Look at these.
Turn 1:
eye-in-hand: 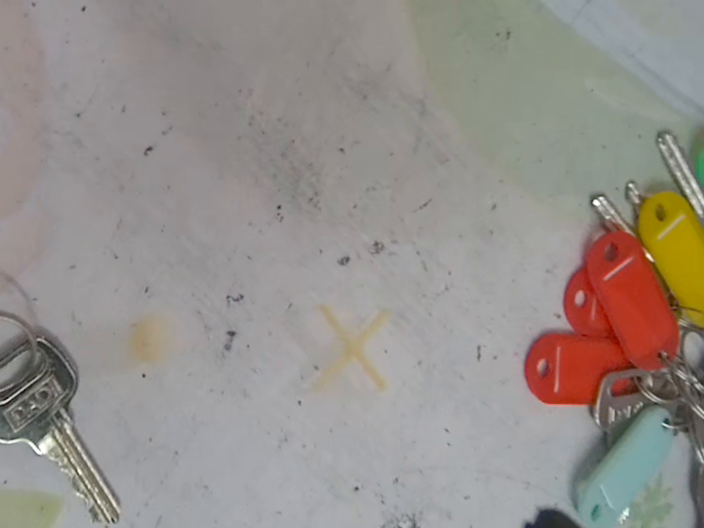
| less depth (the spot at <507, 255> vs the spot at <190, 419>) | the spot at <190, 419> |
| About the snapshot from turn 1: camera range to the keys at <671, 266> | 264 mm |
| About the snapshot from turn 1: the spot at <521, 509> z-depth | 251 mm |
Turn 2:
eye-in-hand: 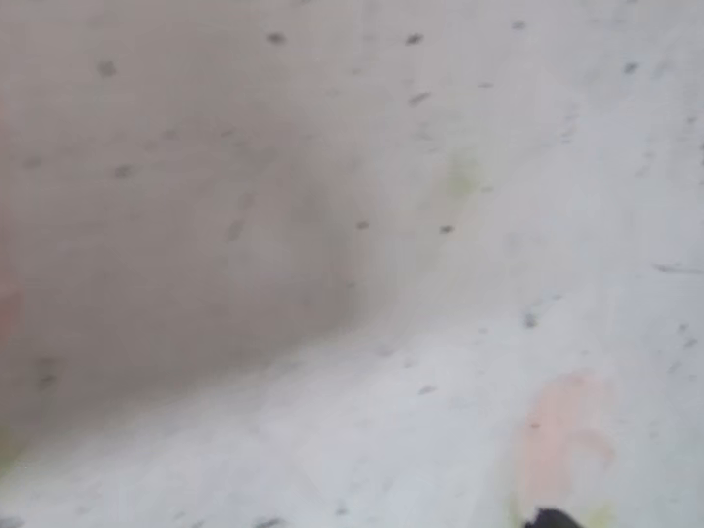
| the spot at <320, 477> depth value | 137 mm |
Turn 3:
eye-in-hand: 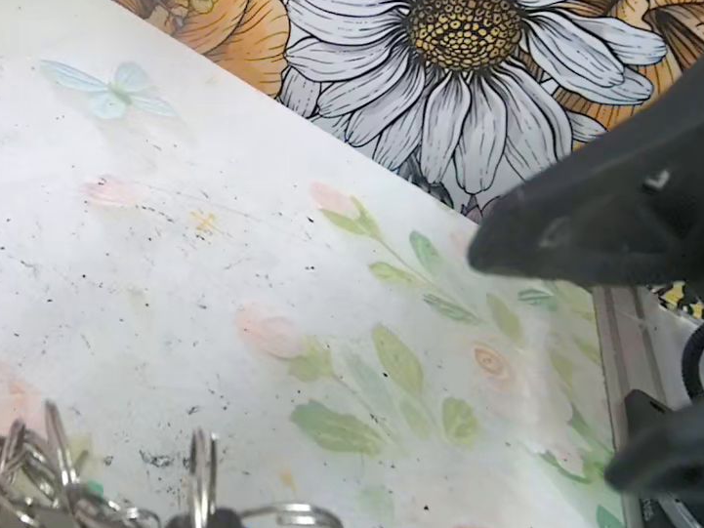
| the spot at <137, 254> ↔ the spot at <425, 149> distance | 417 mm |
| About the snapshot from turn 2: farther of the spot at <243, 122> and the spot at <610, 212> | the spot at <610, 212> |
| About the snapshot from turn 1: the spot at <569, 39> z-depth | 237 mm |
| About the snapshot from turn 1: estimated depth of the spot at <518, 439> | 247 mm |
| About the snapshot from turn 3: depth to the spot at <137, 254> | 366 mm |
